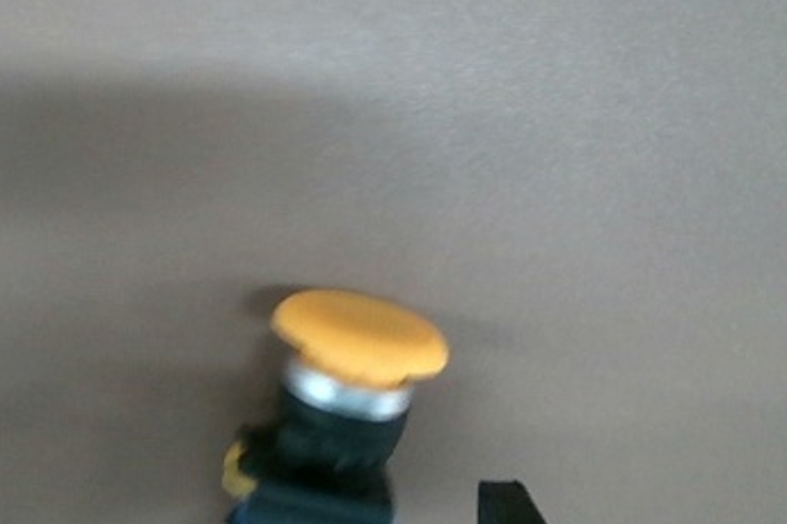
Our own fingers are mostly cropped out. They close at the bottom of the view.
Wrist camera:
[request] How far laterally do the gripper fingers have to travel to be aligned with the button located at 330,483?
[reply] Right 23 mm.
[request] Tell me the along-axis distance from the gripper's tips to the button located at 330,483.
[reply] Roughly 31 mm.
